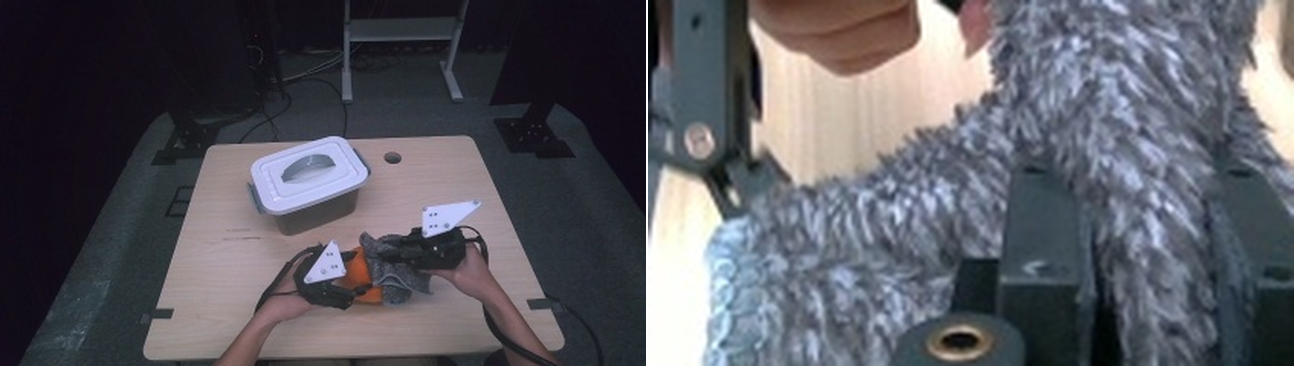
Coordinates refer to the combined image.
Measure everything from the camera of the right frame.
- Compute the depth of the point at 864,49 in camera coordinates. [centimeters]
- Maybe 24.0 cm.
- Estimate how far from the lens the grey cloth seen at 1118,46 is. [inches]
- Around 3.7 in.
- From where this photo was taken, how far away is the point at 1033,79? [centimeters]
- That's 9.8 cm.
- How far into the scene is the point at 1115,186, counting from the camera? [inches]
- Looks like 3.4 in.
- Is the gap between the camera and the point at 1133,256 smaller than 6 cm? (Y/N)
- N
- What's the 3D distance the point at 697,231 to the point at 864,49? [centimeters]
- ~11.1 cm
